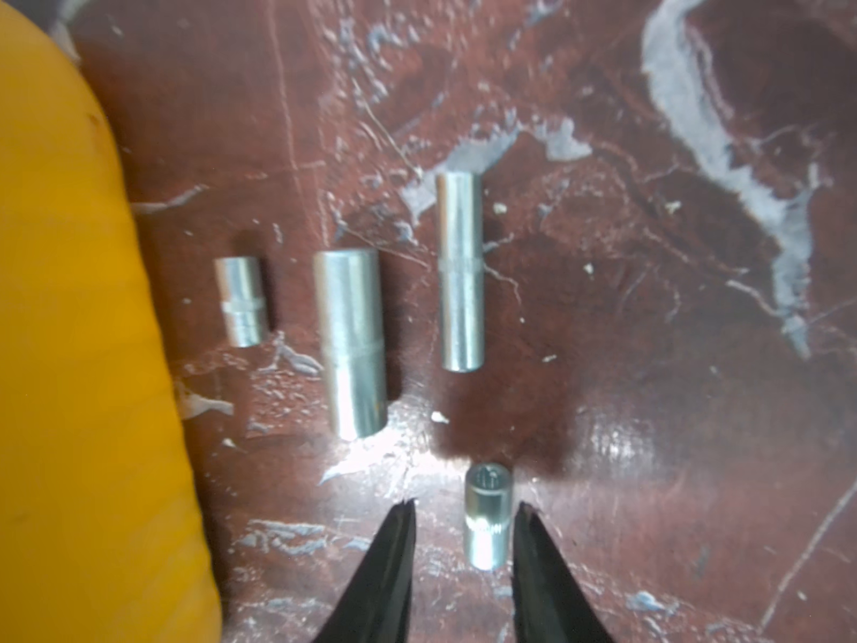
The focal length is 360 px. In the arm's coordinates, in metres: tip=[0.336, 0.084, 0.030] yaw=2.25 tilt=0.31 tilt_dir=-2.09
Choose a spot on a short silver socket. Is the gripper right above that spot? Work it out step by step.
Short silver socket: pixel (488, 517)
Where the gripper would land: (465, 499)
Gap right in the picture ~ 0.007 m
Gap up in the picture ~ -0.004 m
Picture right, in the arm's axes = (cos(yaw), sin(yaw)) = (cos(2.25), sin(2.25)) = (-0.628, 0.778)
Picture up, in the arm's axes = (-sin(yaw), cos(yaw)) = (-0.778, -0.628)
Move = gap right * picture right + gap up * picture up = 0.007 * (-0.628, 0.778) + (-0.004) * (-0.778, -0.628) = (-0.001, 0.008) m
New position = tip + move = (0.336, 0.084) + (-0.001, 0.008) = (0.335, 0.092) m
Distance to move = sqrt((-0.001)**2 + 0.008**2) = 0.008 m
Lined up (within 0.02 m)? 0.008 < 0.02, so yes
